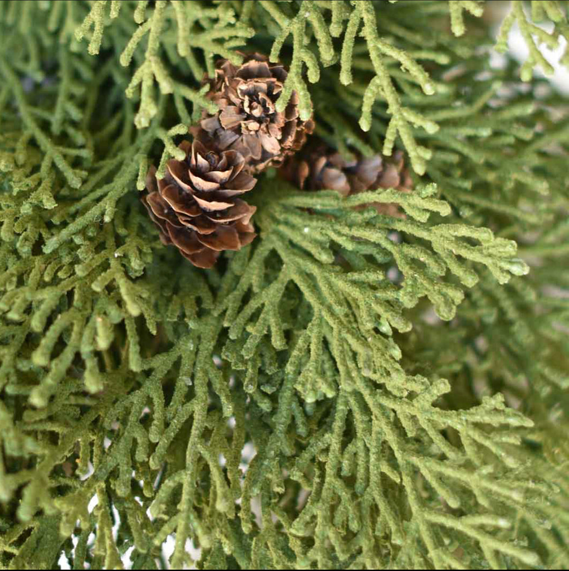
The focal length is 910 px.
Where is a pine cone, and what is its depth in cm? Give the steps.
Location: (350, 174)
Edges: (284, 167), (411, 183)
Apparent size = √((411 - 284)² + (183 - 167)²) = 128 px
Actual size ≈ 3.0 cm
Depth = focal length · actual size / apparent size = 910 · 3.0 / 128 = 21.3 cm
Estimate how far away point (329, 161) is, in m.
0.21
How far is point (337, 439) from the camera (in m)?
0.19
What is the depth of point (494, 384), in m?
0.23
